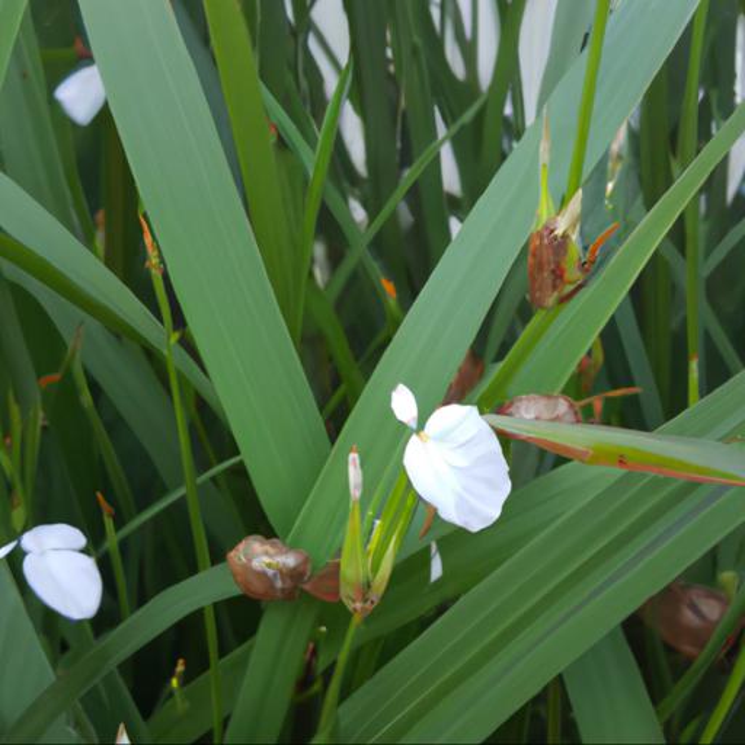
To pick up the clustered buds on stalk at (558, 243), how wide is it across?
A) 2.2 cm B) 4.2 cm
A
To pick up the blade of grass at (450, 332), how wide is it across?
2.0 cm
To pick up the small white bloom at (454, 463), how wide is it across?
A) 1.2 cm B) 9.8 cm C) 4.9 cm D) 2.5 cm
D
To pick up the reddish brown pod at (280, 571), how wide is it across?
1.7 cm
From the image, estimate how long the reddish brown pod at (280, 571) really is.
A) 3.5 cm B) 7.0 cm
A
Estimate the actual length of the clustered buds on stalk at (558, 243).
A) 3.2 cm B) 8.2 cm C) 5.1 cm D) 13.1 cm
C
